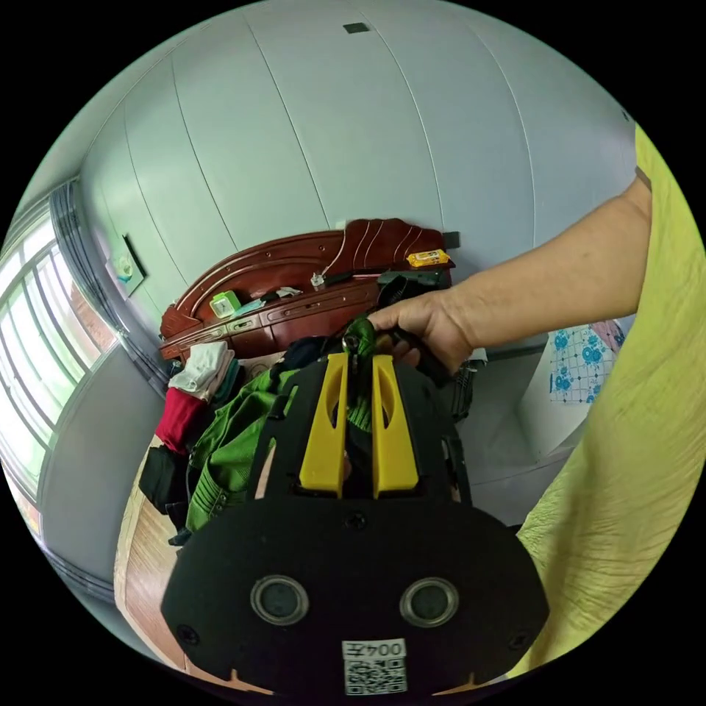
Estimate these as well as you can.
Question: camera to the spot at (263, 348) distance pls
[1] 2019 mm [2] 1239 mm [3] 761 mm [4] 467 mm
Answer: [2]

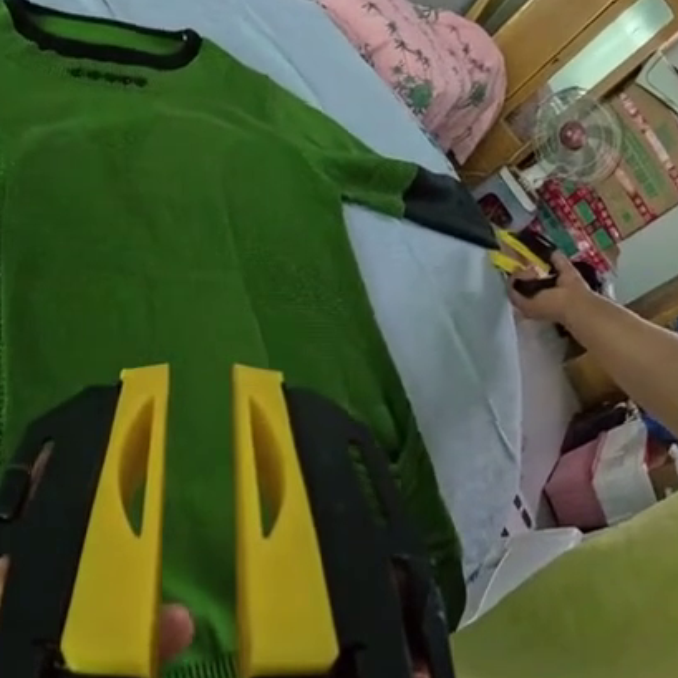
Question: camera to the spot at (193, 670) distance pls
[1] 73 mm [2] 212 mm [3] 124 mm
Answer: [2]

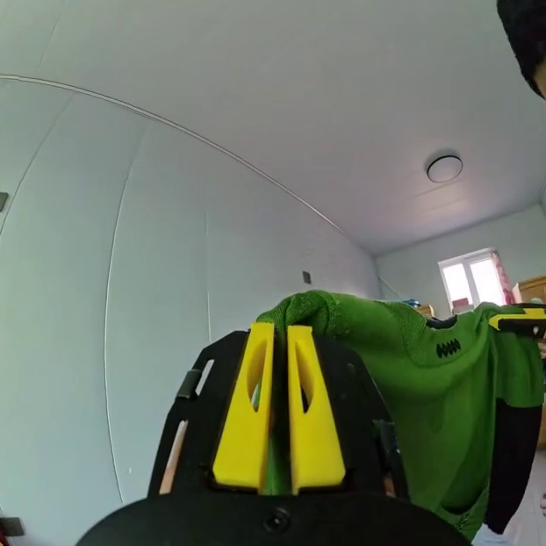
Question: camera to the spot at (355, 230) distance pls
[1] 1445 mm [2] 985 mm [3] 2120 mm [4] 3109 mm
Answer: [4]

